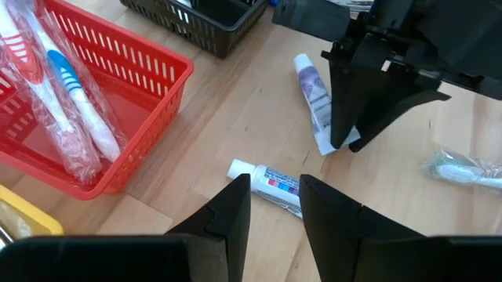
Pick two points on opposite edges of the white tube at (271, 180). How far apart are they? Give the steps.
Physical span ≈ 2.2 cm
Opposite edges: (263, 196), (277, 171)
Span in the image = √((277 − 263)² + (196 − 171)²) = 29 px
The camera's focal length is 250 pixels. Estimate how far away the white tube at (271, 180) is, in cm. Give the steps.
Depth = focal length × physical span ÷ span in the image = 250 × 2.2 ÷ 29 = 19.0 cm
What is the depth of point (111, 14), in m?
0.262
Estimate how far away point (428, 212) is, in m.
0.225
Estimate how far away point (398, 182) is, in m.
0.233
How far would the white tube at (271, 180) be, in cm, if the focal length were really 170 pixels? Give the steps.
Depth = focal length × physical span ÷ span in the image = 170 × 2.2 ÷ 29 = 12.9 cm
